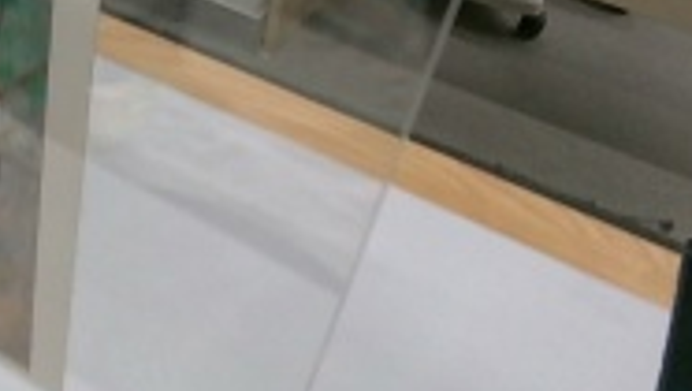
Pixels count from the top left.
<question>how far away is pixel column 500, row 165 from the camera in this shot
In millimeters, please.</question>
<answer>1507 millimeters</answer>
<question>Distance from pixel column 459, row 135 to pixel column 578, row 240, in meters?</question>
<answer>1.107 meters</answer>
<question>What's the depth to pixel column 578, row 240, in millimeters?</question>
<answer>459 millimeters</answer>
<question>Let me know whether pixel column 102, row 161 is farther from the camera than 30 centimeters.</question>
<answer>No</answer>
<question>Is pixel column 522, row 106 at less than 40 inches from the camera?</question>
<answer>No</answer>
